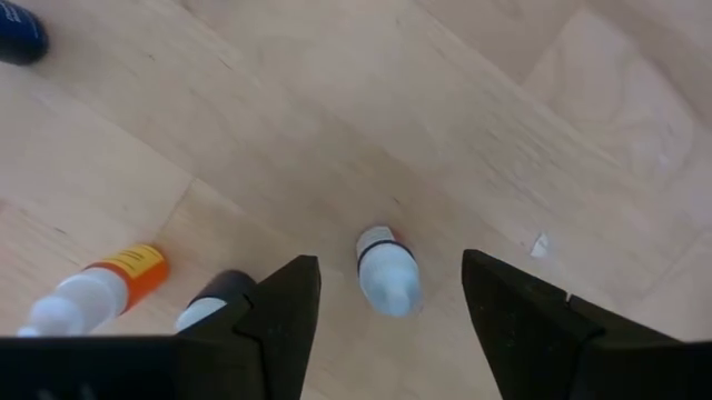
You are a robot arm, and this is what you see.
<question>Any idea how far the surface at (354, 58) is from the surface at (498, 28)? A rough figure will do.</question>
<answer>0.05 m</answer>
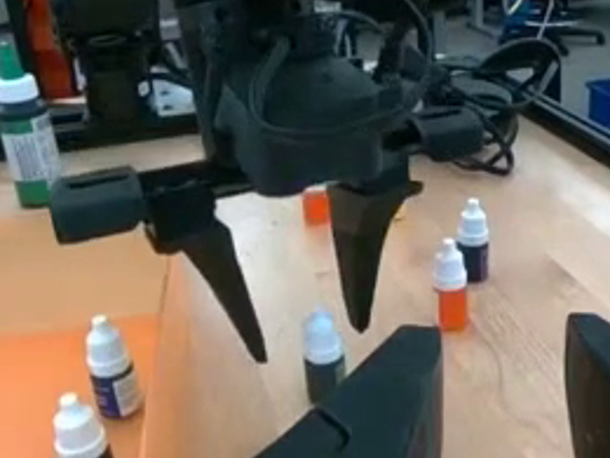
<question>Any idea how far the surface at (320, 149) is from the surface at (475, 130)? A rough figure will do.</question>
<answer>0.10 m</answer>
